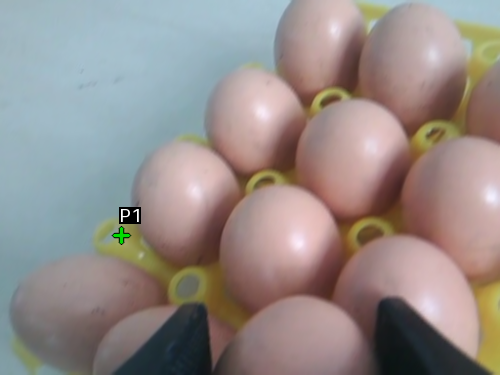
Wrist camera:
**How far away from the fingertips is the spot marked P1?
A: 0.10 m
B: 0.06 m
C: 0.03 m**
A

